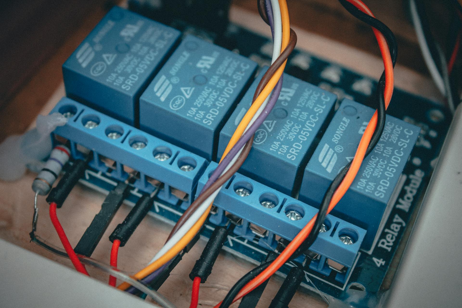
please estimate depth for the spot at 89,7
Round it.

It's 15 centimetres away.

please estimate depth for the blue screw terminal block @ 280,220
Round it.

It's 11 centimetres away.

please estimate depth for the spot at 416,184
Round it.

It's 13 centimetres away.

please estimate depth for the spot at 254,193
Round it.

It's 12 centimetres away.

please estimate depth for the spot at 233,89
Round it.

It's 12 centimetres away.

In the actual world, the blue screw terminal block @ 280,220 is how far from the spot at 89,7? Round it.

Just about 7 centimetres.

